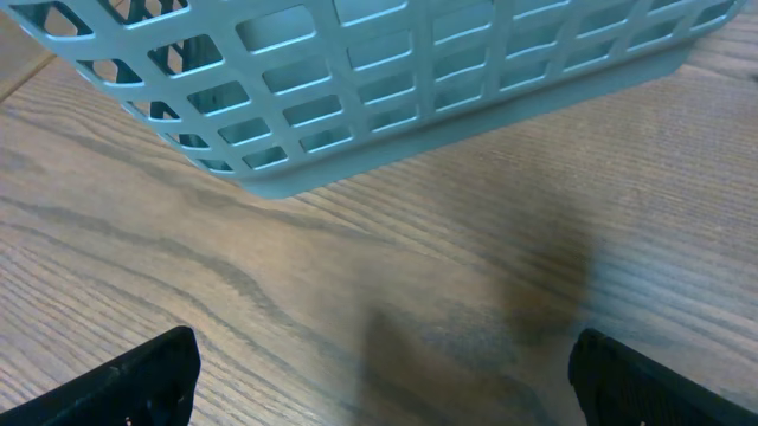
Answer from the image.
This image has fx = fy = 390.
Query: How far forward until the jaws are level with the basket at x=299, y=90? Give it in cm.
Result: The axial distance from the jaws to the basket at x=299, y=90 is 9.8 cm.
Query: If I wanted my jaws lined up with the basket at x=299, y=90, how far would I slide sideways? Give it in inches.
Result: Lining my fingers up with the basket at x=299, y=90 takes a sideways move of 1.3 in left.
